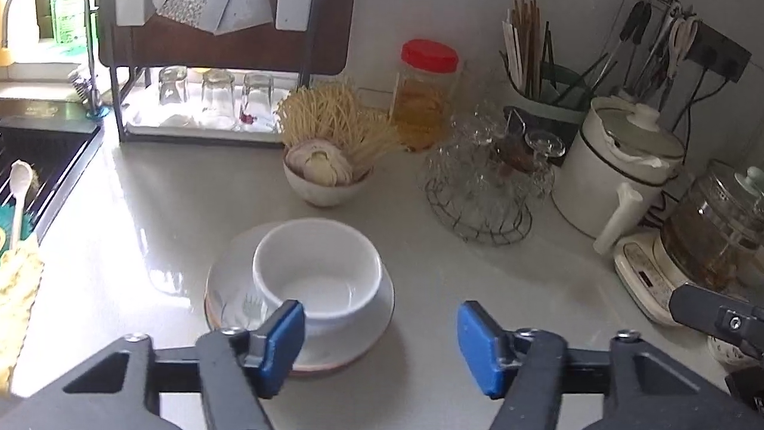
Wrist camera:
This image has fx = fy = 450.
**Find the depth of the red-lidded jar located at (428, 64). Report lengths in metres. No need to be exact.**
0.66

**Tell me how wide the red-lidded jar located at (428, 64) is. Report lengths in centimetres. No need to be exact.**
9

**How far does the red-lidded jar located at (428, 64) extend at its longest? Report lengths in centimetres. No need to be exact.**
18

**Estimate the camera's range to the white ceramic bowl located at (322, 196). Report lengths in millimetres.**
544

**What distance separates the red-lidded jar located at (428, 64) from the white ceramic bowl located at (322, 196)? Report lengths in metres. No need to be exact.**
0.28

